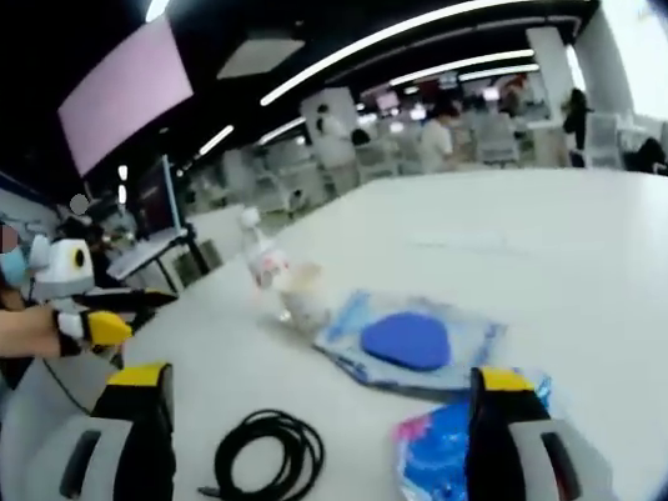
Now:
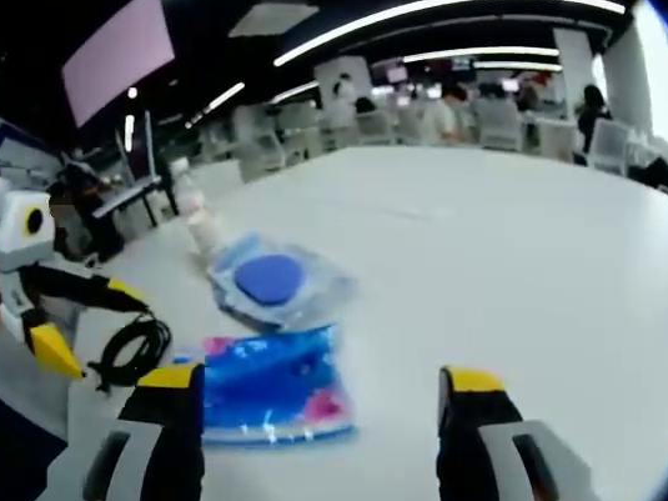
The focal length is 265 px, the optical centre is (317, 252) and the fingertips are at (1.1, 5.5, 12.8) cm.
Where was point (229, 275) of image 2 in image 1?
[352, 344]
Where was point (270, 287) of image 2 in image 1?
[422, 351]
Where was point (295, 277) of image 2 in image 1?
[443, 335]
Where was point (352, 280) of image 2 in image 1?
[505, 327]
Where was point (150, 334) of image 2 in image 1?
[281, 437]
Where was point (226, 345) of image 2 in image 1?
[424, 427]
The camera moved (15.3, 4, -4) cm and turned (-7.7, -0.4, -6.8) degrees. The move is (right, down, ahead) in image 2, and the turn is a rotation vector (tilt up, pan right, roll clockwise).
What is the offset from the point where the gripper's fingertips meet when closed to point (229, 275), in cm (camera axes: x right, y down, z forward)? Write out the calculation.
In image 1: (352, 344)
Lens distortion: small
Corrected for the turn = (352, 344) rotated by (7.7, 0.4, 6.8) degrees = (344, 309)
Shift in x = 344 - 229 = 115 px
Pixels from centre = 344 - 317 = 27 px
Depth = (focal length · move right - pixels from centre · move ahead) / shift = (265 · 15.3 - 27 · (-4)) / 115 = (4054.5 - (-108)) / 115 = 4162.5 / 115 = 36.2 cm
Right of the camera ≈ -12.6 cm
Down from the camera ≈ 3.3 cm
From the fingertips = (right, down, depth) - fingertips = (-12.6, 3.3, 36.2) - (1.1, 5.5, 12.8) = (-13.7, -2.2, 23.4) cm
Between the fingers? no
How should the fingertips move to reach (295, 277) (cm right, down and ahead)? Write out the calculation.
In image 1: (443, 335)
Lens distortion: too large to triangulate
Depth by eye ≈ 30.2 cm
Right of the camera ≈ -2.5 cm
Down from the camera ≈ 3.0 cm
From the fingertips = (right, down, depth) - fingertips = (-2.5, 3.0, 30.2) - (1.1, 5.5, 12.8) = (-3.6, -2.5, 17.4) cm
Between the fingers? no
